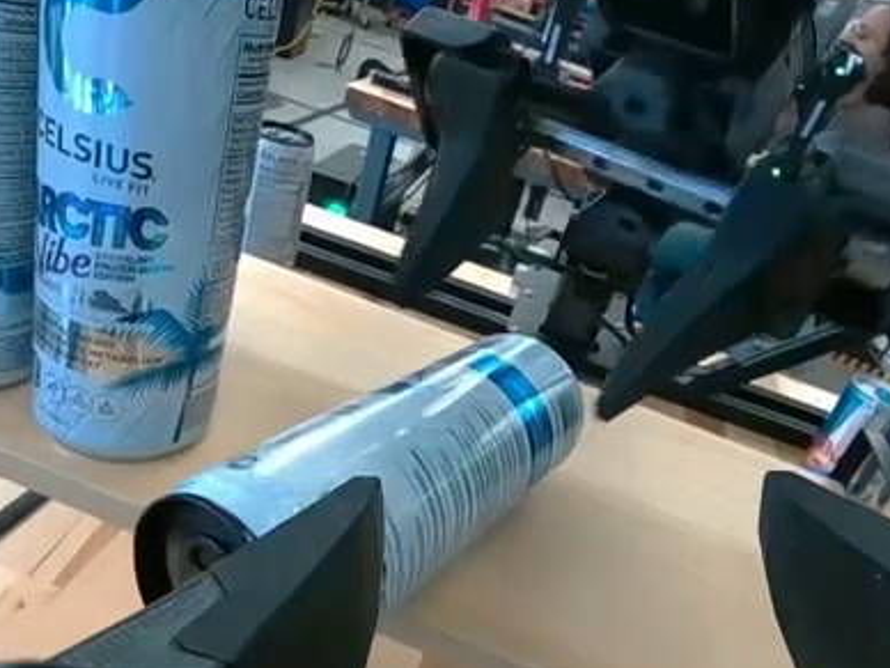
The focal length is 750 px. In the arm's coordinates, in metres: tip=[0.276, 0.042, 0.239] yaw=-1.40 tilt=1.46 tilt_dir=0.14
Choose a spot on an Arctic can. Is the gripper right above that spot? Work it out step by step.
Arctic can: at (157, 33)
Where the gripper would land: below the image
Offset right in the image: about -0.106 m
Offset up in the image: about 0.108 m
Image right, in the arm's axes = (cos(yaw), sin(yaw)) = (cos(-1.40), sin(-1.40)) = (0.170, -0.985)
Image up, in the arm's axes = (-sin(yaw), cos(yaw)) = (0.985, 0.170)
Move = offset right * image right + offset up * image up = -0.106 * (0.170, -0.985) + 0.108 * (0.985, 0.170) = (0.088, 0.123) m
Target = tip + move = (0.276, 0.042) + (0.088, 0.123) = (0.364, 0.165) m
Distance to move = sqrt(0.088^2 + 0.123^2) = 0.151 m
Lined up (within 0.02 m)? 0.151 >= 0.02, so no
